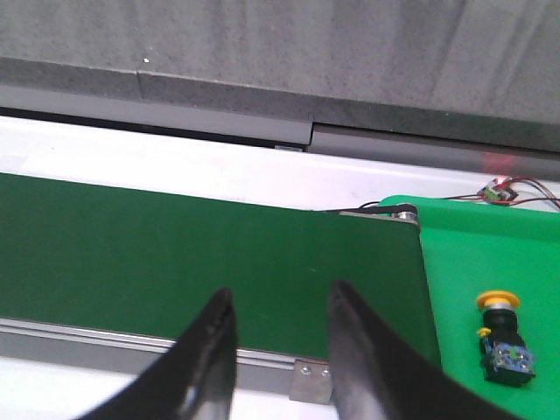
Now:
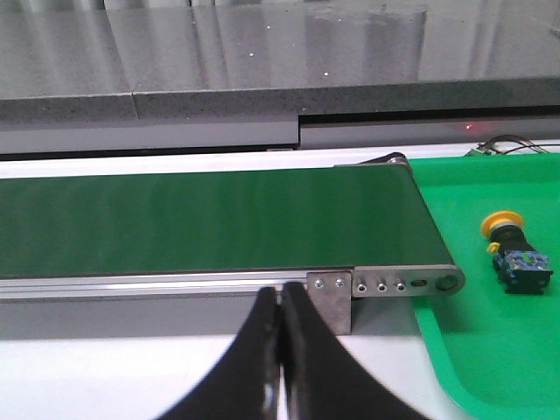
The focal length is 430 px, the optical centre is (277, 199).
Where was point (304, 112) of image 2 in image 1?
[320, 119]
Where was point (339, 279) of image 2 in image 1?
[325, 370]
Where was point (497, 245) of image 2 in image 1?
[488, 331]
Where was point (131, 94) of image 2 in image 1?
[136, 73]
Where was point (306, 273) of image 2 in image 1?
[294, 359]
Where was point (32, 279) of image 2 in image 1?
[17, 324]
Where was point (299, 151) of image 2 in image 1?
[309, 155]
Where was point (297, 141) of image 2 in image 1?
[308, 143]
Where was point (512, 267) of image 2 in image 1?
[497, 361]
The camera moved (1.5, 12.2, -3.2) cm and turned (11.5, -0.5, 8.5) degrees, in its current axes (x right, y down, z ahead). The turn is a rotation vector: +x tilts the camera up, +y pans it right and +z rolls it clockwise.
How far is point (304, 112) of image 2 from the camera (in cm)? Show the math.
Same point in image 1: (320, 119)
Lens distortion: small
Corrected for the turn = (320, 119) rotated by (-11.5, 0.5, -8.5) degrees = (317, 200)
Parallax in y = 200 - 112 = 88 px
Pixels from centre = 200 - 199 = 1 px
Depth = (focal length * move down - pixels from centre * move ahead) / parallax = (430 * 12.2 - 1 * (-3.2)) / 88 = (5246 - (-3.2)) / 88 = 5249.2 / 88 = 59.6 cm
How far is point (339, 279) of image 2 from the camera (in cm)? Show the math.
Same point in image 1: (325, 370)
Lens distortion: small
Corrected for the turn = (325, 370) rotated by (-11.5, 0.5, -8.5) degrees = (369, 469)
Parallax in y = 469 - 279 = 190 px
Pixels from centre = 469 - 199 = 270 px
Depth = (focal length * move down - pixels from centre * move ahead) / parallax = (430 * 12.2 - 270 * (-3.2)) / 190 = (5246 - (-864)) / 190 = 6110 / 190 = 32.2 cm
